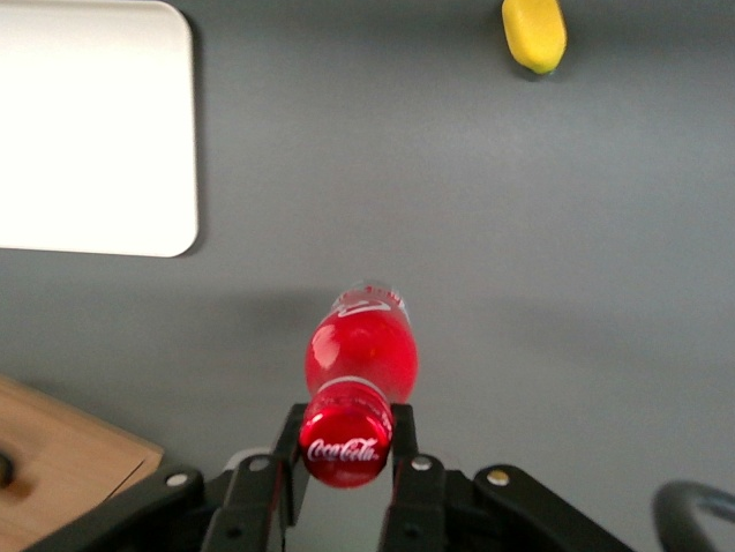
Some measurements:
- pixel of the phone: No phone visible
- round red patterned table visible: False
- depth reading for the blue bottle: Blue bottle not found
